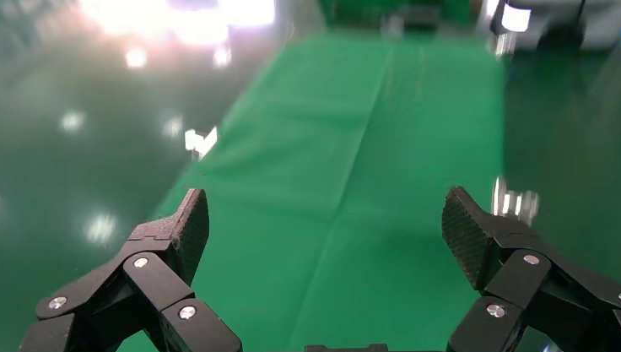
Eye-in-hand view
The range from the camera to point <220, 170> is 0.623 m.
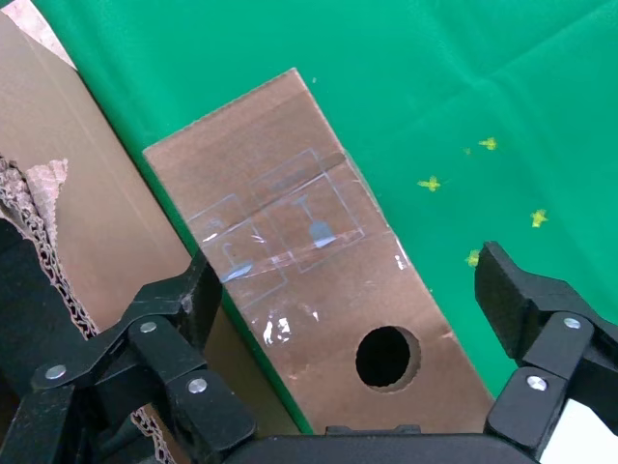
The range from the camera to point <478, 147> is 0.311 m.
